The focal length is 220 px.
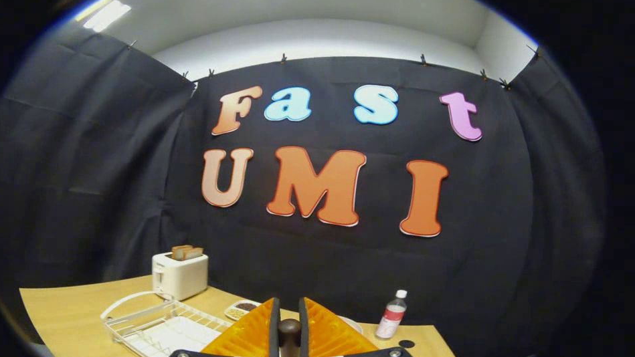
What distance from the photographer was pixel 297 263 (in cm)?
71.2

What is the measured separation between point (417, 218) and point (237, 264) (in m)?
0.705

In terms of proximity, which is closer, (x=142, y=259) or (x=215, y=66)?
(x=142, y=259)

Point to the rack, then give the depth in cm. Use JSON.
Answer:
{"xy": [155, 327], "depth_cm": 28.5}

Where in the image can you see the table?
(74, 335)

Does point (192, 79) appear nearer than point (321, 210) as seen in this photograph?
No

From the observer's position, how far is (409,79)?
2.826 feet

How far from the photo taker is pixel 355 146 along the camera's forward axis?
79.5 centimetres

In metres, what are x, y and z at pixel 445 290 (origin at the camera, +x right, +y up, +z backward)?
(0.469, -0.416, -0.576)

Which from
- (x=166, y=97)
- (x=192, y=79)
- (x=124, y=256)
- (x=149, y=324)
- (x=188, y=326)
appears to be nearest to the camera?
(x=149, y=324)

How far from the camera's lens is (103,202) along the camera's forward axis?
1.977 ft

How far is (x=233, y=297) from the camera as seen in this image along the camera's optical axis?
2.038 feet

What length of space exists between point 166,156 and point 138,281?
78.8 centimetres

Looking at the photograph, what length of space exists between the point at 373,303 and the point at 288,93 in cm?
106.5

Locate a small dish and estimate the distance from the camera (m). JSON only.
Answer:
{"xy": [241, 309], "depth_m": 0.531}

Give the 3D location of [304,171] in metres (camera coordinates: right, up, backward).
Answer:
(-0.045, 0.030, -0.799)

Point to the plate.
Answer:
(352, 323)

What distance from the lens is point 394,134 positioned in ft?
2.555

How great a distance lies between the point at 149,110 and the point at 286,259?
1106 mm

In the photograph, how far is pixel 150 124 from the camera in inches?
34.71

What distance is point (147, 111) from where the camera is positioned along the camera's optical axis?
0.856m

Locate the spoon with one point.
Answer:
[290,347]

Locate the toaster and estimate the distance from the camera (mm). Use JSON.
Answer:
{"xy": [179, 273], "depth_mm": 488}
